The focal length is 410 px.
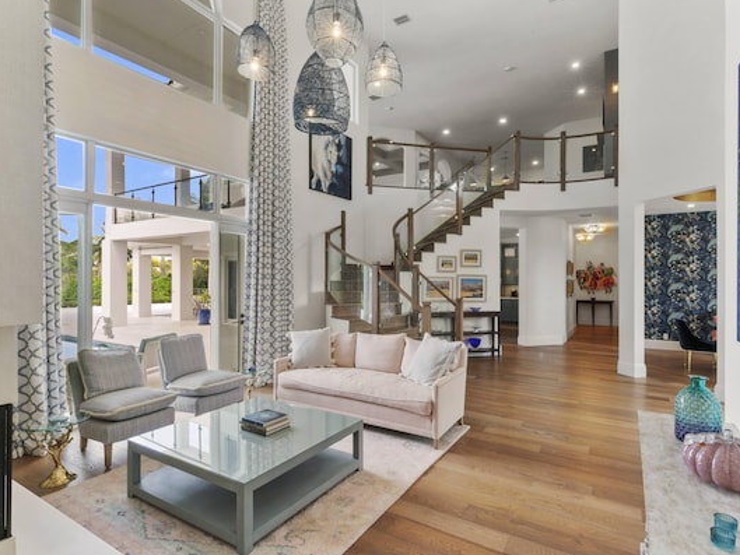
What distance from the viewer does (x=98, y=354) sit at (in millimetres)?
3387

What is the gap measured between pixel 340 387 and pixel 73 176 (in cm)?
320

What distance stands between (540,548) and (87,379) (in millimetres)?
3406

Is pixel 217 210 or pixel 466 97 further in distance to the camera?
pixel 466 97

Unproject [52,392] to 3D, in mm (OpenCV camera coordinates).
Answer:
(-2687, 973, 3489)

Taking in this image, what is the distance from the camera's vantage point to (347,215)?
7595 millimetres

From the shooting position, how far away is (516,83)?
919 centimetres

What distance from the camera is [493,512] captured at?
250cm

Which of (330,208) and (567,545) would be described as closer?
(567,545)

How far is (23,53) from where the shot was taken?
126cm

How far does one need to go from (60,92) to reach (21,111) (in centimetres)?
311

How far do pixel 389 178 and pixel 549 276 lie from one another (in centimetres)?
397

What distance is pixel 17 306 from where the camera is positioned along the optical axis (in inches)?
47.9

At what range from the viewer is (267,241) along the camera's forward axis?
222 inches

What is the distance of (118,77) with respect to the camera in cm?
408

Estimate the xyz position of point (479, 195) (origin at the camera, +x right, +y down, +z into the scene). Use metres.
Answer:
(2.16, -1.62, 8.09)

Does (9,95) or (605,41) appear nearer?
(9,95)

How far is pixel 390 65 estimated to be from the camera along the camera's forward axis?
3437 millimetres

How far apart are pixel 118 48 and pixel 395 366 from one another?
170 inches

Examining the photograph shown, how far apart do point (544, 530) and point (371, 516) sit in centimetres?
100

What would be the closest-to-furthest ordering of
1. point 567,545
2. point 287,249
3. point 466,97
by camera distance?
1. point 567,545
2. point 287,249
3. point 466,97

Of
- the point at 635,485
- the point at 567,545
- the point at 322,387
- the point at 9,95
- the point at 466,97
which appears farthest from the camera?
the point at 466,97

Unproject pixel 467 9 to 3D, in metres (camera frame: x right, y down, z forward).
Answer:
(1.58, -4.31, 6.62)
